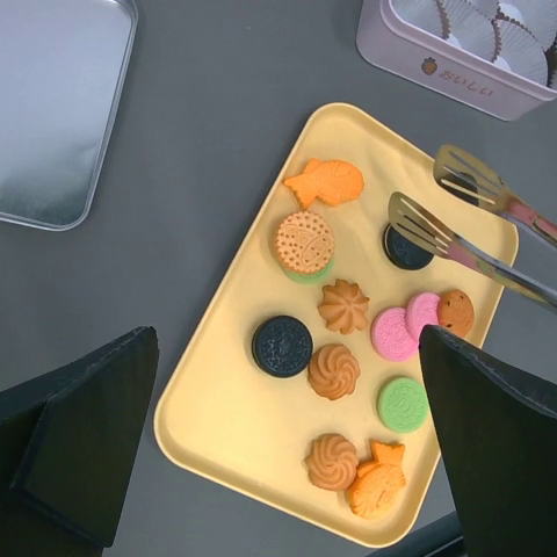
Cropping slivers off the image's lower edge, which object is lost sooner, the cookies near [347, 306] or the flat silver lid near [13, 105]? The cookies
If someone looks at a mirrored copy of this photo, which side, right or left, should they search for the flat silver lid near [13, 105]? Right
Suppose the image is rotated so its right edge becomes the top edge. Would the flat silver lid near [13, 105] be below or above the cookies near [347, 306]? Below
